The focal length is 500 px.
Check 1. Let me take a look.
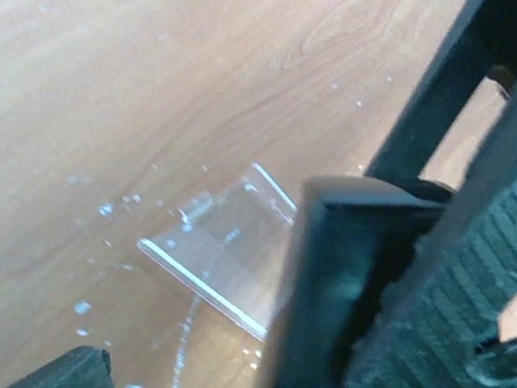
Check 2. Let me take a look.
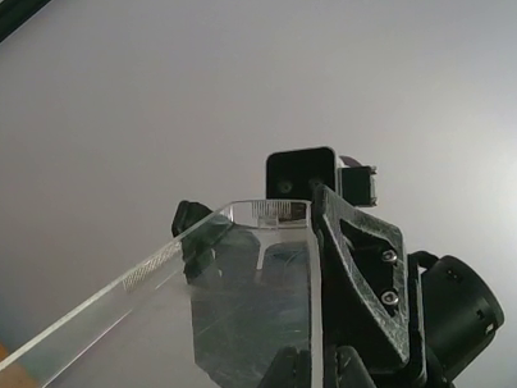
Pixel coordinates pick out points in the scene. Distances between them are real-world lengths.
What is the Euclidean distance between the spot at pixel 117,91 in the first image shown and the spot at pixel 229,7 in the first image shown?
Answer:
They're about 12.9 cm apart.
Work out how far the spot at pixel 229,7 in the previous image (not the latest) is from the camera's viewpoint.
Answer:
40.2 cm from the camera.
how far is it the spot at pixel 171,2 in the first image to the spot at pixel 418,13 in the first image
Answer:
About 21.5 cm, straight-line.
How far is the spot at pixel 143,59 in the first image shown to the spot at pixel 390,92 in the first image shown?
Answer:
Close to 17.8 cm.
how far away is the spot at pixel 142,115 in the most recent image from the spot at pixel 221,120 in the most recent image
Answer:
It comes to 12.0 cm.
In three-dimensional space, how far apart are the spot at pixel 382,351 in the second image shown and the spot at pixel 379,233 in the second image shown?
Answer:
I get 4.8 cm.
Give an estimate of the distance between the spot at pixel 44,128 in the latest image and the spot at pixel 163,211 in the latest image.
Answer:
I'd say 22.4 cm.
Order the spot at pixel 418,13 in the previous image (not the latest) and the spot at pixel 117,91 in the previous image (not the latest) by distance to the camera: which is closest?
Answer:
Pretty sure it's the spot at pixel 117,91 in the previous image (not the latest).
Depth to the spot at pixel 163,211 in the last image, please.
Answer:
Roughly 77.5 cm from the viewpoint.
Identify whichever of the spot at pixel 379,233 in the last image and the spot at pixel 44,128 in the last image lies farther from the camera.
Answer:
I'd go with the spot at pixel 44,128 in the last image.
